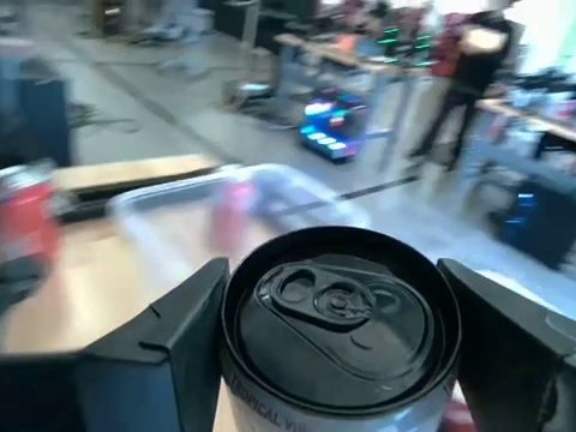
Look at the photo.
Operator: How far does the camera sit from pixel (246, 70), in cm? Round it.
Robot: I'd say 490 cm.
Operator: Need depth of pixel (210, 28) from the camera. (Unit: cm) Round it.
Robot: It's roughly 514 cm from the lens.
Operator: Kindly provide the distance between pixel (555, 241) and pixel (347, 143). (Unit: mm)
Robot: It comes to 1714 mm.
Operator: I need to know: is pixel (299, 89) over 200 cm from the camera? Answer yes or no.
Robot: yes
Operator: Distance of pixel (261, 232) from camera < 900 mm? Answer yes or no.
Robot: yes
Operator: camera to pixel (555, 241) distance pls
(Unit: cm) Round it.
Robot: It's 245 cm away.
